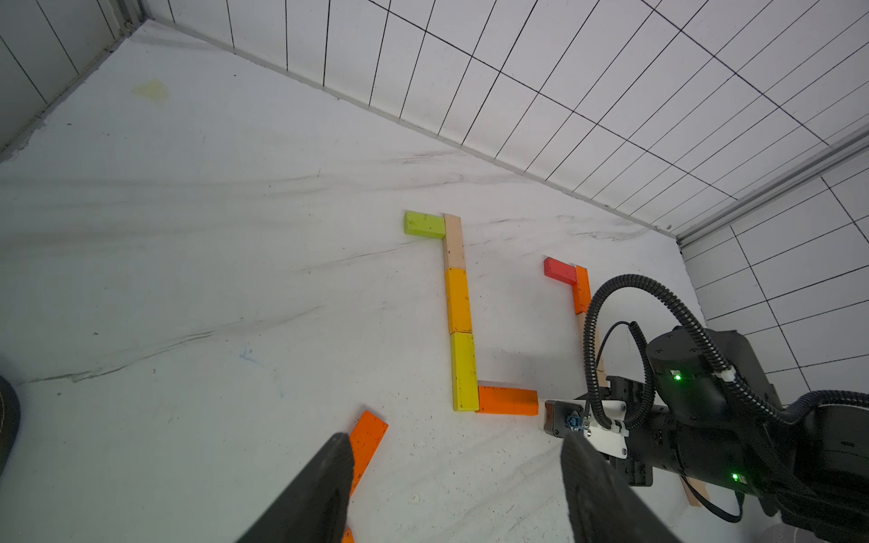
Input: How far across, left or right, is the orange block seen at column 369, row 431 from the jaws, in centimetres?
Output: 8.1 centimetres to the left
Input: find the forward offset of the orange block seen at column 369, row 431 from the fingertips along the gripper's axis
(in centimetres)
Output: approx. 14.6 centimetres
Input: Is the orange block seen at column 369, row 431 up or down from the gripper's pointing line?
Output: down
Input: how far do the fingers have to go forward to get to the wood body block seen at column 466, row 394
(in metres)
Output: approx. 0.204 metres
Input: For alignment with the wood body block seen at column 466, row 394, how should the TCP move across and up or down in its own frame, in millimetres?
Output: 20 millimetres to the right; 201 millimetres down
